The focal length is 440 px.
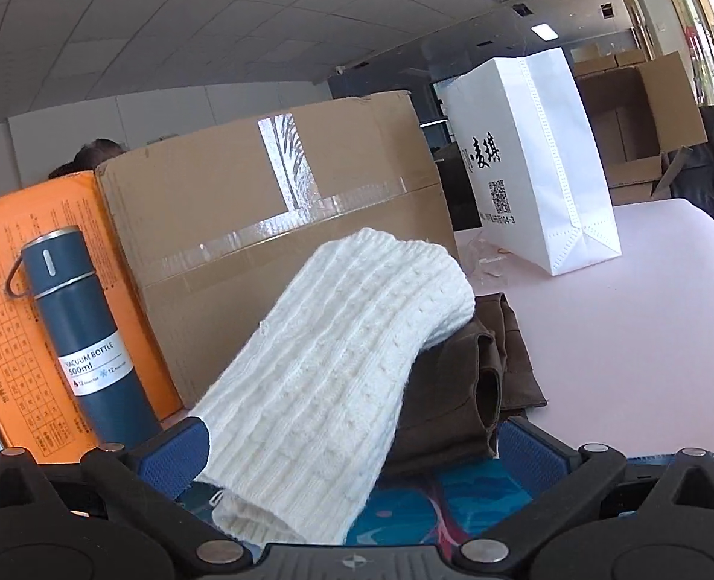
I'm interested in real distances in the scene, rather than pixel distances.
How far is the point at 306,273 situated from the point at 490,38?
238.95 inches

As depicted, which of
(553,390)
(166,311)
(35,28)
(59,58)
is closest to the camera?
(553,390)

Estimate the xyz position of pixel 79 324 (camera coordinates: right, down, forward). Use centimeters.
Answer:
(-23.8, 2.7, 33.4)

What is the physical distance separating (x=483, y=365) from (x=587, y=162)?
340 mm

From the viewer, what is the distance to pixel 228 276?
0.46 metres

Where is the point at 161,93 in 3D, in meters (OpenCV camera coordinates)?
(-2.053, -2.105, 4.142)

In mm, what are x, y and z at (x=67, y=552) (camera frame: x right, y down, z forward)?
(-42, 38, 47)

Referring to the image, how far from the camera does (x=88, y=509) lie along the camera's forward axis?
0.231ft

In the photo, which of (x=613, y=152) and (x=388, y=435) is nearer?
(x=388, y=435)

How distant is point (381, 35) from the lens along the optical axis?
465.6cm

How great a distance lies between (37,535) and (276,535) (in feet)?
0.61

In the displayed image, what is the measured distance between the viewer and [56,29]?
2.12 m

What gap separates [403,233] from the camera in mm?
569

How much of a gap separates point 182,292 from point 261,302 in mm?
87

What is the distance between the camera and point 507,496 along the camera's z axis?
19.9 centimetres

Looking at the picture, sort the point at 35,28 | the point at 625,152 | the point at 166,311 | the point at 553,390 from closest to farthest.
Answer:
the point at 553,390
the point at 166,311
the point at 625,152
the point at 35,28

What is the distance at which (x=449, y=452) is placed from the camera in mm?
226

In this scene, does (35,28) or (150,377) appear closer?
(150,377)

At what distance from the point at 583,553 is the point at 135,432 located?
400 millimetres

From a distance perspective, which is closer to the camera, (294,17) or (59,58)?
(59,58)

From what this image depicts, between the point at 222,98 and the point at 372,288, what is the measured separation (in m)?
5.20

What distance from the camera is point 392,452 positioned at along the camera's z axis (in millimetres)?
237

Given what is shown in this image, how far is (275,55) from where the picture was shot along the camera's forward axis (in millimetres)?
4391
